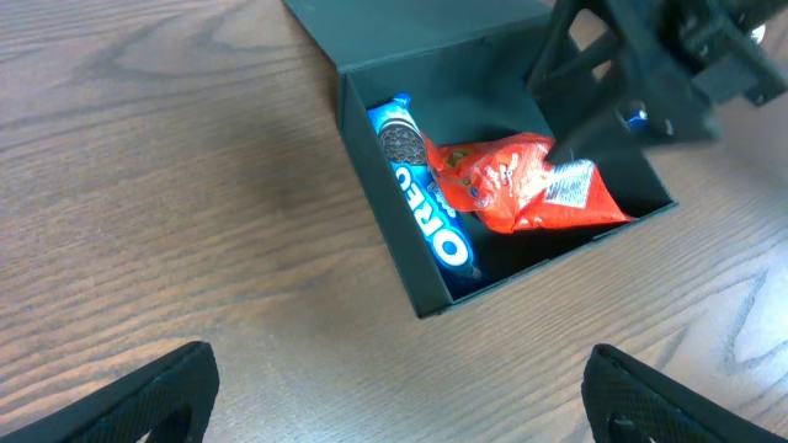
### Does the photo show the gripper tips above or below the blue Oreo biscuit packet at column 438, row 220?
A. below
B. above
A

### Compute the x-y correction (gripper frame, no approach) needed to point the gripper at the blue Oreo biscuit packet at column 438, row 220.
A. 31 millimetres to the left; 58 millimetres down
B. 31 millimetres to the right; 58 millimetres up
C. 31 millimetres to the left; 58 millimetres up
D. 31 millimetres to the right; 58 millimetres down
D

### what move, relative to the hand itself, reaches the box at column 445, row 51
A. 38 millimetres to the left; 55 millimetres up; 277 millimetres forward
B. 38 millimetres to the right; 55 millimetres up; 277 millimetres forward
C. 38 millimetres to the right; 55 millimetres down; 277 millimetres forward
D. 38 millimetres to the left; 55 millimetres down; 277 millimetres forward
B

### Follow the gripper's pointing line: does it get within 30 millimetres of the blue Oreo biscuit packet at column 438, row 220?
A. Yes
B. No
B

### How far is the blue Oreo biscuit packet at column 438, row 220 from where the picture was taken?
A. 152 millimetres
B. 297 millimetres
B

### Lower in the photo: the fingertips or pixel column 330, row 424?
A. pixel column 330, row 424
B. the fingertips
A

